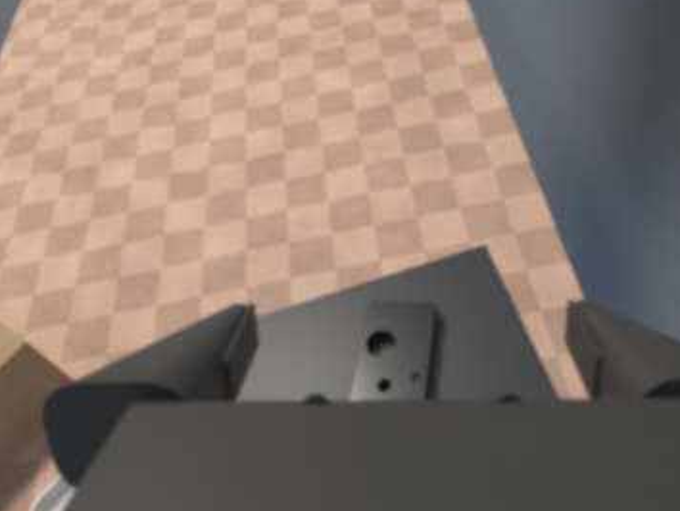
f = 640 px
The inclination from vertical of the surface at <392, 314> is 90°.
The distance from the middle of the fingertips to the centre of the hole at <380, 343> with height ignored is 20.0 cm.
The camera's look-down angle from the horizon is 52°.
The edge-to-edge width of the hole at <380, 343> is 2.7 cm.
